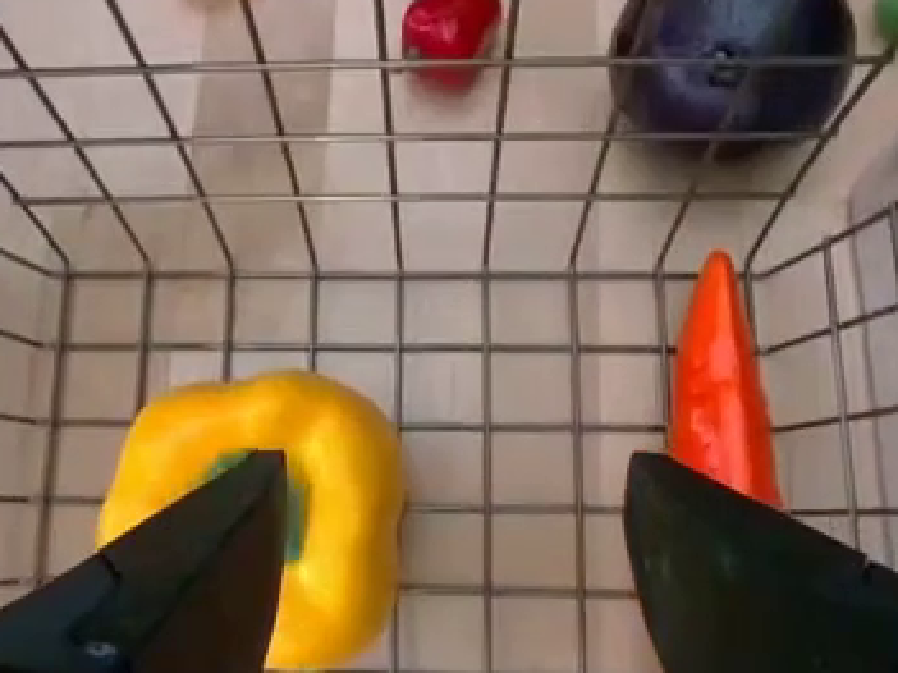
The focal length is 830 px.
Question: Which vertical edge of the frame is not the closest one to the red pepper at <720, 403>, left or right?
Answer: left

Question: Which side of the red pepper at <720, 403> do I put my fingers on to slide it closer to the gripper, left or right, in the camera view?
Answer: right

